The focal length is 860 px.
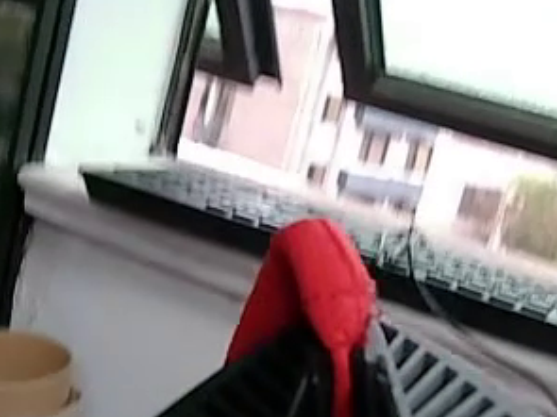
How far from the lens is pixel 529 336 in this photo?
485 millimetres

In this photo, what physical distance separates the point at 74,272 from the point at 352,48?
335mm

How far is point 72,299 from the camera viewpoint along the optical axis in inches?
27.54

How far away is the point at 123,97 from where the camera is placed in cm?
78.9

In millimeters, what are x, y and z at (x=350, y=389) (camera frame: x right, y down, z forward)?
(10, 26, 123)

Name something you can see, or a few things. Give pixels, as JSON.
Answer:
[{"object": "red shirt", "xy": [321, 289]}, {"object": "keyboard", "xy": [542, 308]}]

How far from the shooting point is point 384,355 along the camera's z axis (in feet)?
0.38

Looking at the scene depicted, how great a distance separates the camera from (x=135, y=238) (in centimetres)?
64.7

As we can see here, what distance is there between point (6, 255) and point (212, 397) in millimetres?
666

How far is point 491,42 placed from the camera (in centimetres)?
78.8

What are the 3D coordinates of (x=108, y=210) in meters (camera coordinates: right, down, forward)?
(-0.127, 0.001, 0.664)

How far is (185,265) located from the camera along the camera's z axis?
0.62 metres

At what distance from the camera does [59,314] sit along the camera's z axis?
2.320 feet
